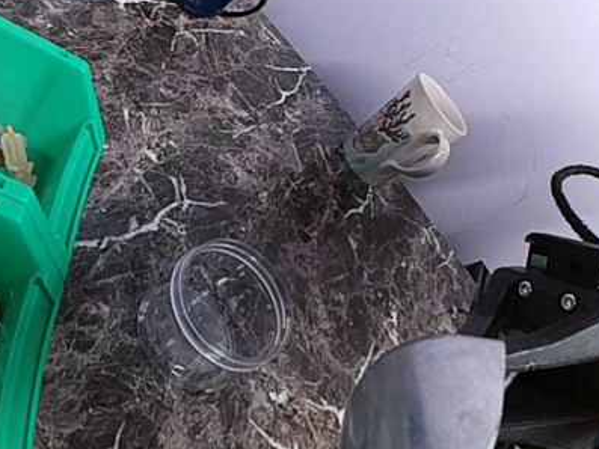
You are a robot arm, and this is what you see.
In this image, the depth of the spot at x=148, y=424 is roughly 286 millimetres.
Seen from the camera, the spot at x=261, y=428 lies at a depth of 343 millimetres.
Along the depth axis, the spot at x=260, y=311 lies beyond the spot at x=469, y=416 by 320 millimetres.
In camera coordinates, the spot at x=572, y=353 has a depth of 163 millimetres.
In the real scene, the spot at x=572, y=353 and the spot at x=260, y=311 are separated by 275 millimetres, point to point.
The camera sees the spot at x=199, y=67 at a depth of 530 millimetres.
